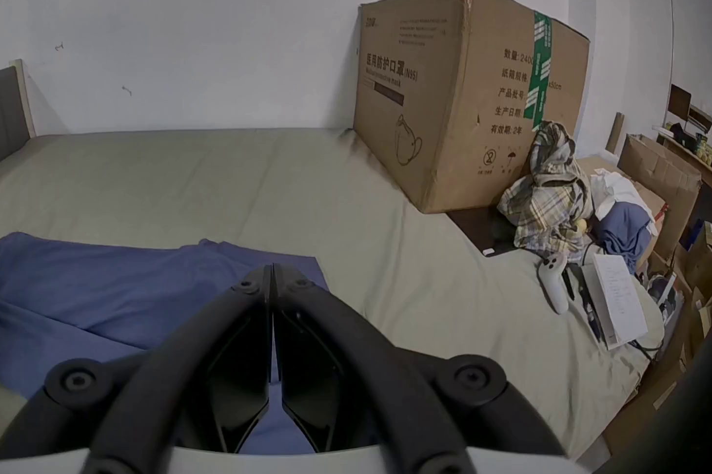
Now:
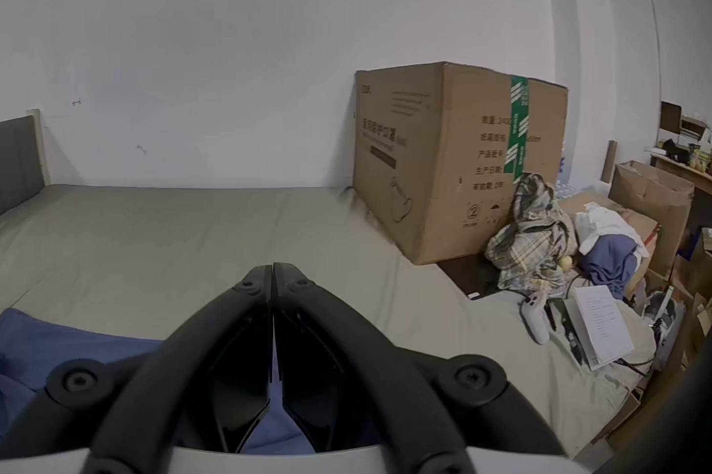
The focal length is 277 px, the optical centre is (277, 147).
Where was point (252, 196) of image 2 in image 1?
[245, 136]
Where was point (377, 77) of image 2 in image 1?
[384, 7]
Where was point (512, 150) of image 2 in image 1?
[532, 94]
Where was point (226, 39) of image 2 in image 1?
out of view
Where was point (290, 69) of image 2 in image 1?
[287, 0]
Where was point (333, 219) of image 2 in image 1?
[333, 161]
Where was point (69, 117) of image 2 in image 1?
[51, 63]
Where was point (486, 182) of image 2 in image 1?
[505, 125]
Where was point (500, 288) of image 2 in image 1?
[516, 246]
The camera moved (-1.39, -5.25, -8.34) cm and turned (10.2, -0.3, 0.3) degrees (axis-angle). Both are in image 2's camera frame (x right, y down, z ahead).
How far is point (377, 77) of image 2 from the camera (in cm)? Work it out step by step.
In image 1: (384, 7)
Lens distortion: too large to triangulate
Depth by eye ≈ 89.1 cm
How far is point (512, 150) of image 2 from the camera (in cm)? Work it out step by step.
In image 1: (532, 94)
Lens distortion: too large to triangulate
Depth by eye ≈ 54.5 cm
